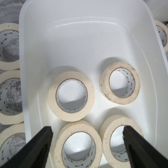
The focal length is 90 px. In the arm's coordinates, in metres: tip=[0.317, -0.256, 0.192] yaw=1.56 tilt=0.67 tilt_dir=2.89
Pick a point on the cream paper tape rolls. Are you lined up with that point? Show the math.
Cream paper tape rolls: at (71, 117)
Where the gripper would land if lowered vertically: (77, 111)
Offset right in the picture ~ -0.014 m
Offset up in the picture ~ -0.012 m
Picture right, in the arm's axes = (cos(yaw), sin(yaw)) = (cos(1.56), sin(1.56)) = (0.011, 1.000)
Picture up, in the arm's axes = (-sin(yaw), cos(yaw)) = (-1.000, 0.011)
Move = offset right * picture right + offset up * picture up = -0.014 * (0.011, 1.000) + (-0.012) * (-1.000, 0.011) = (0.012, -0.014) m
Goal = tip + move = (0.317, -0.256) + (0.012, -0.014) = (0.329, -0.270) m
Length of the move = sqrt(0.012**2 + (-0.014)**2) = 0.018 m
Lined up (within 0.02 m)? 0.018 < 0.02, so yes
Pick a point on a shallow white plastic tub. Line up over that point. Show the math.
Shallow white plastic tub: at (86, 43)
Where the gripper would land if lowered vertically: (77, 111)
Offset right in the picture ~ 0.028 m
Offset up in the picture ~ 0.190 m
Picture right, in the arm's axes = (cos(yaw), sin(yaw)) = (cos(1.56), sin(1.56)) = (0.011, 1.000)
Picture up, in the arm's axes = (-sin(yaw), cos(yaw)) = (-1.000, 0.011)
Move = offset right * picture right + offset up * picture up = 0.028 * (0.011, 1.000) + 0.190 * (-1.000, 0.011) = (-0.190, 0.030) m
Goal = tip + move = (0.317, -0.256) + (-0.190, 0.030) = (0.127, -0.226) m
Length of the move = sqrt((-0.190)**2 + 0.030**2) = 0.192 m
Lined up before moving (within 0.02 m)? 0.192 >= 0.02, so no
